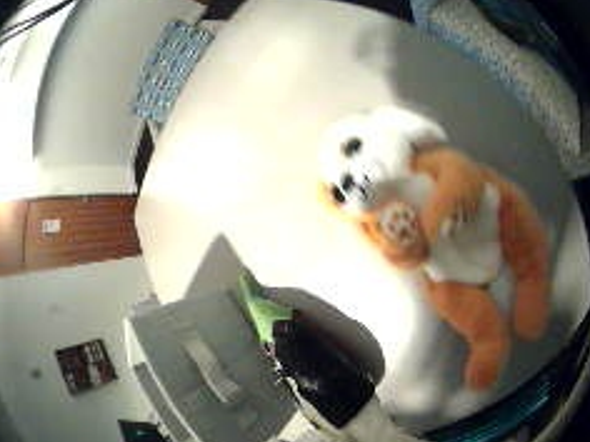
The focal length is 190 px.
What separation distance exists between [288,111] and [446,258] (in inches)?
8.98

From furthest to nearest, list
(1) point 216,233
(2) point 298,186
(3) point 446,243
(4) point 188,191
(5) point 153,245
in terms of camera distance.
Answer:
(5) point 153,245 → (4) point 188,191 → (1) point 216,233 → (2) point 298,186 → (3) point 446,243

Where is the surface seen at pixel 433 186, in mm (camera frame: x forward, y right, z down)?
(102, 86, -23)

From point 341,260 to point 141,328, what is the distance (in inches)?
9.46

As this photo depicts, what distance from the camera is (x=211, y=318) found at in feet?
0.741

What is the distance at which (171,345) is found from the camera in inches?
6.36

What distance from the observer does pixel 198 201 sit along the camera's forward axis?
1.075 feet

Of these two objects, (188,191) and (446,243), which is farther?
(188,191)

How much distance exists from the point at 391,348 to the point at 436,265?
0.121 meters

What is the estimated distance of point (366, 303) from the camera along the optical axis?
0.179 meters

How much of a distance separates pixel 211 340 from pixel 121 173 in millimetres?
4500

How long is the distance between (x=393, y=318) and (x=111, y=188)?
4.296 m

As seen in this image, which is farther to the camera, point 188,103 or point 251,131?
point 188,103

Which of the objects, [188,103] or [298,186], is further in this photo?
[188,103]

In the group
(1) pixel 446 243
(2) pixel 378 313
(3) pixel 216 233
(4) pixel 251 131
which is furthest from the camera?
(3) pixel 216 233

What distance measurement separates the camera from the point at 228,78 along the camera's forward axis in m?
0.286

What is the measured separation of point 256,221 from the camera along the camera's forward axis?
0.833 ft

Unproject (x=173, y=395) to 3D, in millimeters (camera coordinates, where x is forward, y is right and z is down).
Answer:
(118, -121, 180)

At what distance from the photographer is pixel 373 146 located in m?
0.112

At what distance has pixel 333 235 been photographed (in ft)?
0.651

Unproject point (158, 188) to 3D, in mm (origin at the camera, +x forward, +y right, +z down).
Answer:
(438, -370, -97)

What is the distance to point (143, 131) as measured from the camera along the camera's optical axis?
282.5 cm
